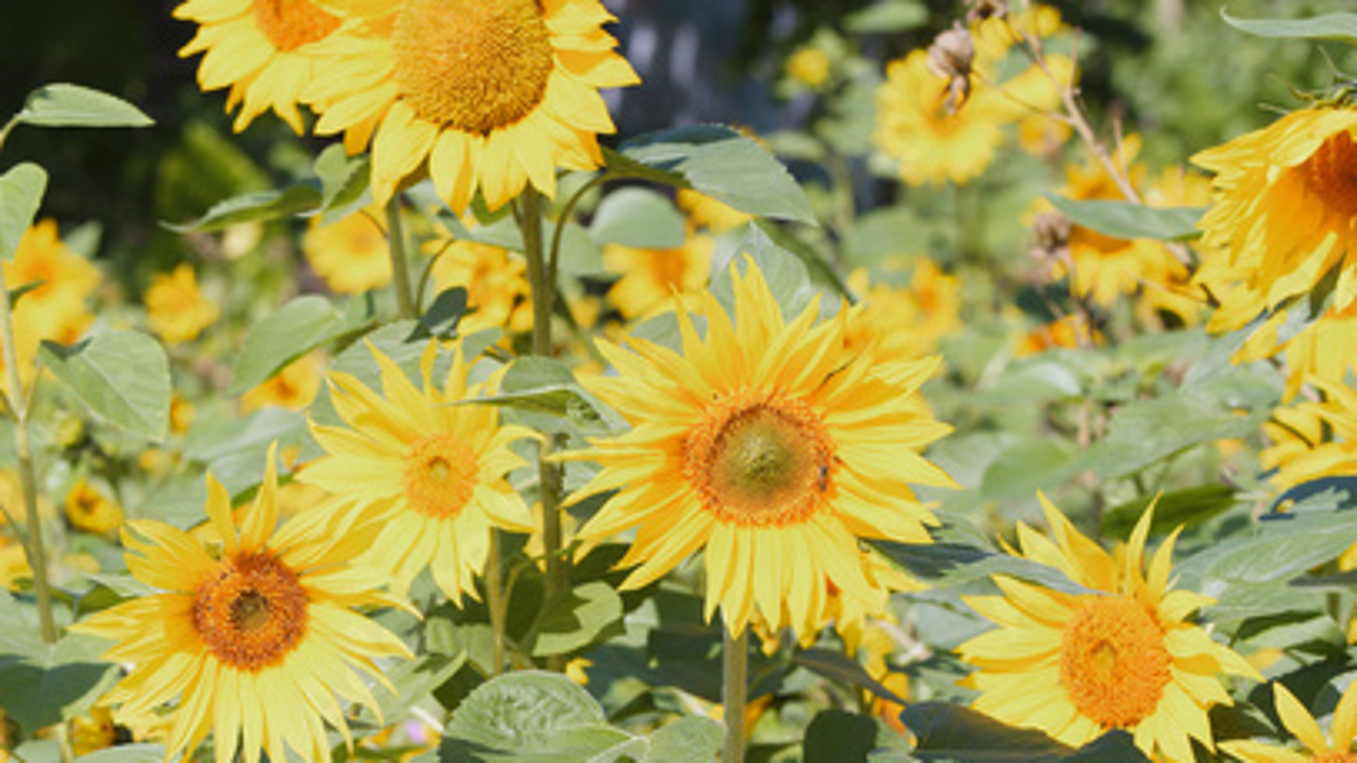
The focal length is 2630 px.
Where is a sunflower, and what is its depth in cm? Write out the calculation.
Location: (761, 458)
Edges: (571, 454), (951, 481)
Size in pixels = sqrt((951 - 571)^2 + (481 - 454)^2) = 381 px
True size ≈ 12.8 cm
Depth = focal length * true size / size in pixels = 2630 * 12.8 / 381 = 88.4 cm
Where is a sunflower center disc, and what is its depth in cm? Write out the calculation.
Location: (761, 461)
Edges: (685, 451), (831, 468)
Size in pixels = sqrt((831 - 685)^2 + (468 - 451)^2) = 147 px
True size ≈ 4.9 cm
Depth = focal length * true size / size in pixels = 2630 * 4.9 / 147 = 87.7 cm
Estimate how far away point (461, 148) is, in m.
0.960
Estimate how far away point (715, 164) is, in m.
0.990
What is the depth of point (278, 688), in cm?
95.9
